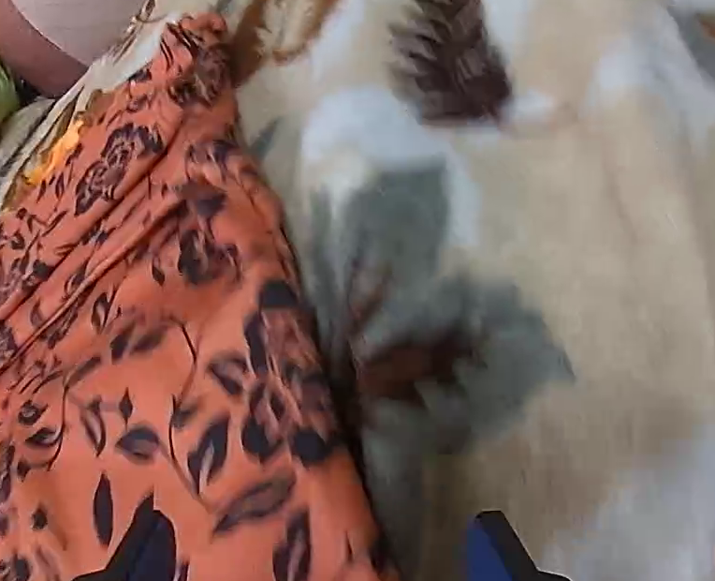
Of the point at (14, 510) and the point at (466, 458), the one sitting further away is the point at (14, 510).
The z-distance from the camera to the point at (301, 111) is 293 millimeters.
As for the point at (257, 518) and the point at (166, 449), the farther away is the point at (166, 449).
